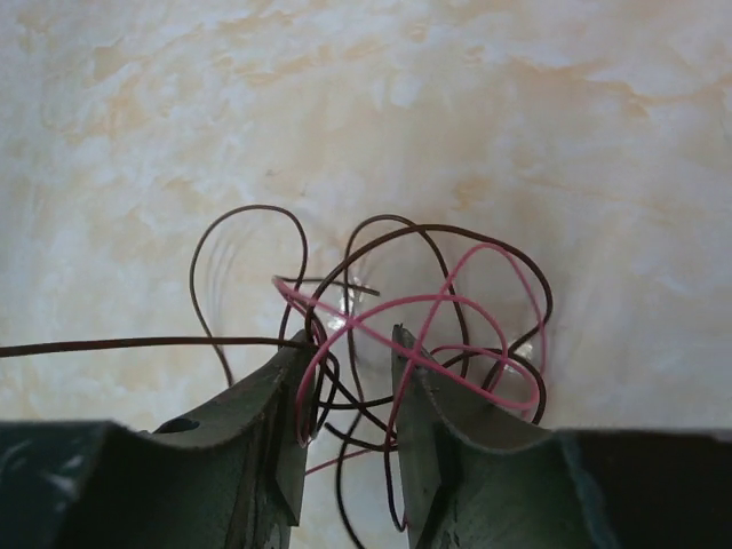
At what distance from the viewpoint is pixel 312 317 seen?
0.593 ft

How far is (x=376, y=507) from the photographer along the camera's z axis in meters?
0.16

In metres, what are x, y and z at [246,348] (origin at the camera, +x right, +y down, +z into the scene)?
(-0.052, 0.031, 0.197)

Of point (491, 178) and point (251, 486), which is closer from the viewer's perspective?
point (251, 486)

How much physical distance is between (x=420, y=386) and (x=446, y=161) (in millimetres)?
102

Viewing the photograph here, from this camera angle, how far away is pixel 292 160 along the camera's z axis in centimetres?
20.6

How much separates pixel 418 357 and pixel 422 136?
0.330 ft

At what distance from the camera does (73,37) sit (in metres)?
0.31

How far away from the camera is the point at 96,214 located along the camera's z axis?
261mm

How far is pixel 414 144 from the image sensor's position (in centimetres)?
18.1

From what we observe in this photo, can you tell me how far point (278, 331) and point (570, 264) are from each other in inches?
4.60

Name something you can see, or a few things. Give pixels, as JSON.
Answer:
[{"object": "pink cable", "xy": [356, 323]}]

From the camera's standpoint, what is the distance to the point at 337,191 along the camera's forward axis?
0.630ft

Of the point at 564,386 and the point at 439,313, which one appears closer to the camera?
the point at 564,386

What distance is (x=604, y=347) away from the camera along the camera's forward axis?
13.9cm

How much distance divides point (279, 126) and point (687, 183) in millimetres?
166

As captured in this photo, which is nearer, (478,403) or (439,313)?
(478,403)

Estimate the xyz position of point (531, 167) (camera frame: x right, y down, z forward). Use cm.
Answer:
(5.9, -3.9, 15.9)
